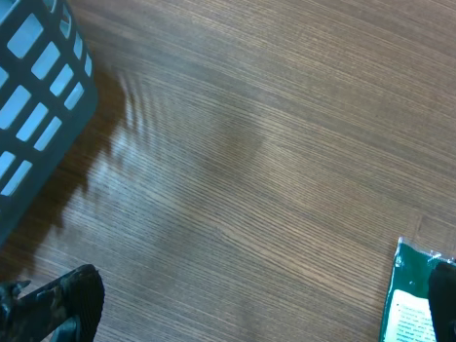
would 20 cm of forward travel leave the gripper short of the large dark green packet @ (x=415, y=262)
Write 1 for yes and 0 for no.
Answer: 0
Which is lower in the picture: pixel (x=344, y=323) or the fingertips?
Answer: In the picture, pixel (x=344, y=323) appears lower than the fingertips.
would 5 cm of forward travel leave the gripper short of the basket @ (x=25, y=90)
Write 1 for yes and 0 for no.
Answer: 1
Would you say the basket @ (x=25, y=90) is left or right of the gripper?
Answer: I'd say left.
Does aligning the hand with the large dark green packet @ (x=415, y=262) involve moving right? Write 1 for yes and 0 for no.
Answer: 1
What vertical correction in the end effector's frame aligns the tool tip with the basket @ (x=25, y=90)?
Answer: The gripper's vertical error to the basket @ (x=25, y=90), expressed in its own frame, is 3.3 cm up.
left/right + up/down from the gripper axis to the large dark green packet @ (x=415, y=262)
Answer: You'd move 13.0 cm to the right and 12.1 cm down.
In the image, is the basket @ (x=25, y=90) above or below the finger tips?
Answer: The basket @ (x=25, y=90) appears above the finger tips in the image.
